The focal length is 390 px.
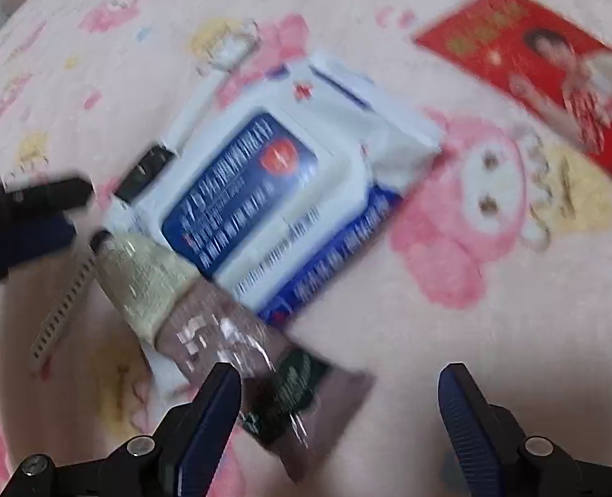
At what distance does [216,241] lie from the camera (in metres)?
0.148

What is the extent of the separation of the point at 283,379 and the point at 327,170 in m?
0.073

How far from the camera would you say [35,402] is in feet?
0.543

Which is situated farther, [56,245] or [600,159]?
[56,245]

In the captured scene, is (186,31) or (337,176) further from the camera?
(186,31)

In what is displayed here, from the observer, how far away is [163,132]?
0.663 feet

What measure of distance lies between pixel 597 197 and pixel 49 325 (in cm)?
26.3

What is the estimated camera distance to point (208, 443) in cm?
8.3

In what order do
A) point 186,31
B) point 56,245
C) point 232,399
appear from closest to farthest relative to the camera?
point 232,399 → point 56,245 → point 186,31

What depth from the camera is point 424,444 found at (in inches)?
4.24

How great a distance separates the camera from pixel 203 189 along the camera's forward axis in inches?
6.17

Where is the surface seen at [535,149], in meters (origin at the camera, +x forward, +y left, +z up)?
(0.126, -0.086, 0.039)

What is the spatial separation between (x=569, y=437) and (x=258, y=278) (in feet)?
0.392

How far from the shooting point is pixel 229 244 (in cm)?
14.5

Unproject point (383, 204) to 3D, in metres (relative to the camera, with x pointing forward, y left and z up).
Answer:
(0.129, -0.026, 0.015)

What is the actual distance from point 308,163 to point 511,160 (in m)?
0.076

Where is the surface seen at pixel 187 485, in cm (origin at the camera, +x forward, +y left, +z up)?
(6.7, 2.5, -4.8)

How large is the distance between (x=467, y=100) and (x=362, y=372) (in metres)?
0.116

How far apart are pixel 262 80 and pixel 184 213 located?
0.069 metres

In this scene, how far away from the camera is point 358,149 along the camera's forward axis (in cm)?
13.5

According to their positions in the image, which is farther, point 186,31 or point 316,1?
point 186,31

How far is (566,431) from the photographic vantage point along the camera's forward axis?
0.300ft

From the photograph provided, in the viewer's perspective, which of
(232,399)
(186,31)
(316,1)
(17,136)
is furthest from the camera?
(17,136)
